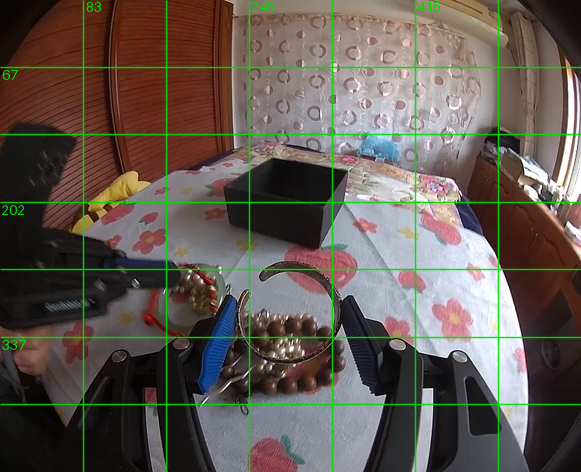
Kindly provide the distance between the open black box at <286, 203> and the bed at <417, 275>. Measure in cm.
17.1
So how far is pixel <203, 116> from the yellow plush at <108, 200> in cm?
84.6
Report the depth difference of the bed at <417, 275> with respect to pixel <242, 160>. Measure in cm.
-95.8
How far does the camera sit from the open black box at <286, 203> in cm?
23.6
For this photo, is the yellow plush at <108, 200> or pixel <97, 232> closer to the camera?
pixel <97, 232>
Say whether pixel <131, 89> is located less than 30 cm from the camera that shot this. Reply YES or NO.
NO
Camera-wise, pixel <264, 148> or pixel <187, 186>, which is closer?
pixel <187, 186>
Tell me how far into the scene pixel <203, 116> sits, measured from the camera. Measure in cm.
108.7
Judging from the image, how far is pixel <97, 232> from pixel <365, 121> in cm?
210.6
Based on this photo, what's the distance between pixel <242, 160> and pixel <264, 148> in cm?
28.5
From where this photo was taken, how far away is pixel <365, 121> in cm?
174.4
